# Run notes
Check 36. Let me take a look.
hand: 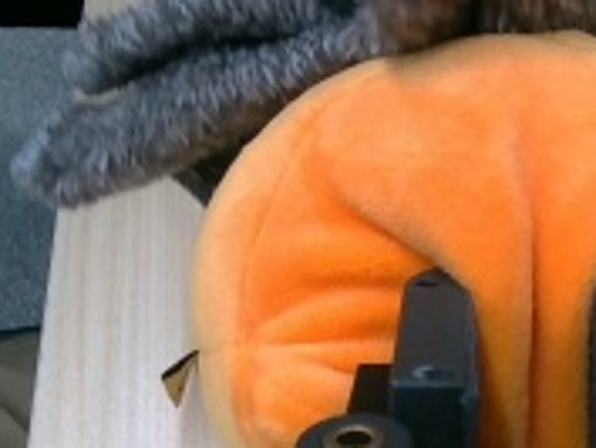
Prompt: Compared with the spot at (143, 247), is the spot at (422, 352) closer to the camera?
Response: yes

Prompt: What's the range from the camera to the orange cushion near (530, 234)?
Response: Approximately 91 millimeters.

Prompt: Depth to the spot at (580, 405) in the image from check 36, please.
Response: It's about 89 millimeters away.

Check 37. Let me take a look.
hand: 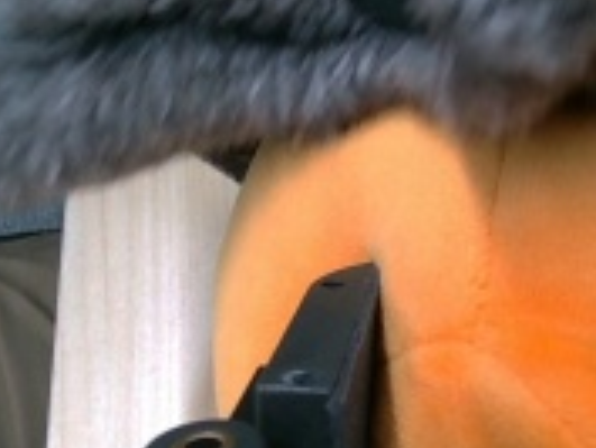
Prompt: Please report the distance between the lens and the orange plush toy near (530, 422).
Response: Roughly 71 millimeters.

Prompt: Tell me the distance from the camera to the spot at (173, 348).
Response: Roughly 213 millimeters from the viewpoint.

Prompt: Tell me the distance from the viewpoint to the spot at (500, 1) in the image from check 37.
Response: Roughly 89 millimeters.

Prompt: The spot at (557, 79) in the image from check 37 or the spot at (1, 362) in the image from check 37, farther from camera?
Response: That's the spot at (1, 362) in the image from check 37.

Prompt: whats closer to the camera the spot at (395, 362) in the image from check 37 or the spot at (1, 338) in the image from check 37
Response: Pretty sure it's the spot at (395, 362) in the image from check 37.

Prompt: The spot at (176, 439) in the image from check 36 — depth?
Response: Approximately 212 millimeters.

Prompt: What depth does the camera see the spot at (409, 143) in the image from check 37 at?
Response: It's 105 millimeters away.

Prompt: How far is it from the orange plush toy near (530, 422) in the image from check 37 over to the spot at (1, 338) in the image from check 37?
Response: I'd say 283 millimeters.

